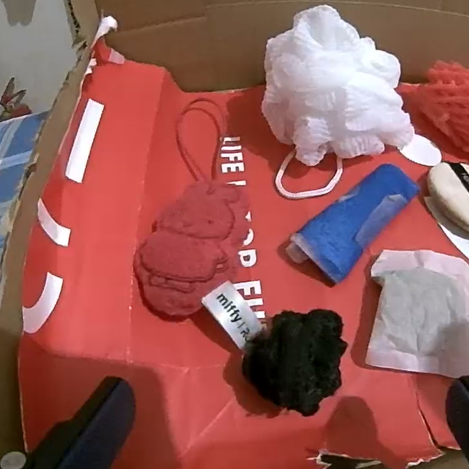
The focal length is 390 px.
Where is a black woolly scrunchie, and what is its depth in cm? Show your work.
Pixel: (295, 359)
Opposite edges: (286, 410), (301, 313)
Span in pixels = √((301 - 286)² + (410 - 313)²) = 98 px
Actual span ≈ 3.3 cm
Depth = focal length · actual span / span in pixels = 390 · 3.3 / 98 = 13.1 cm
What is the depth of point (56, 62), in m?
0.913
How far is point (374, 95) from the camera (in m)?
0.181
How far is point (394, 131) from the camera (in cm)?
20.8
